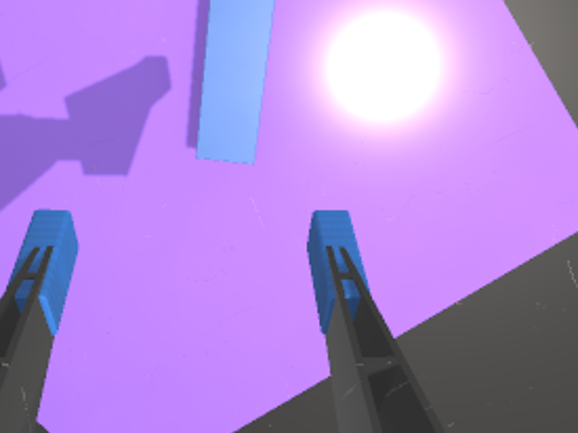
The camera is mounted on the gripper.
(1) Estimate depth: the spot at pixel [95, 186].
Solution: ~32.8 cm
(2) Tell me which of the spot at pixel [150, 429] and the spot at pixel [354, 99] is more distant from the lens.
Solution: the spot at pixel [150, 429]
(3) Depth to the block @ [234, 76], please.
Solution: ~29.0 cm
